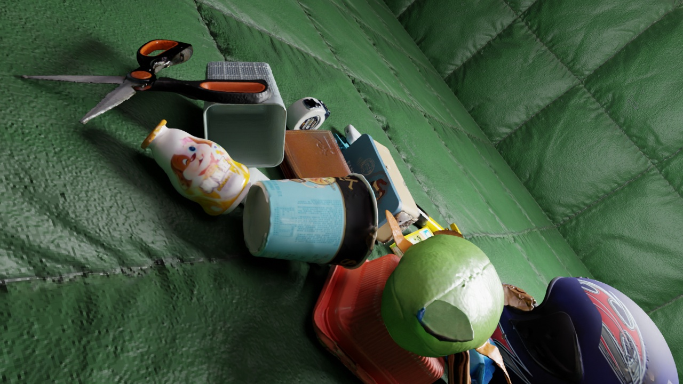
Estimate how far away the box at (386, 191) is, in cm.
79.4
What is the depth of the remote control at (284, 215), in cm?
60.1
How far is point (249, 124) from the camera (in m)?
0.544
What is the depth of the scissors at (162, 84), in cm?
49.3
